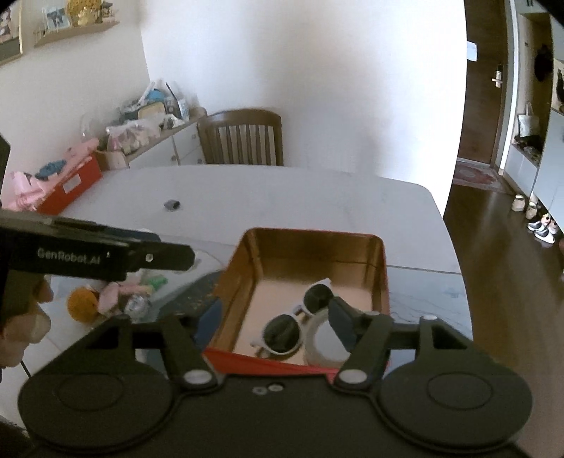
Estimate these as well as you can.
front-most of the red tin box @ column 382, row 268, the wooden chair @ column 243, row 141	red tin box
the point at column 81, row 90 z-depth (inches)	30
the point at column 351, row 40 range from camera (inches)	33
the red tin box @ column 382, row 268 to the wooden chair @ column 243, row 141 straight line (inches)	45
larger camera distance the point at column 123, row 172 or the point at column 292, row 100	point at column 292, row 100
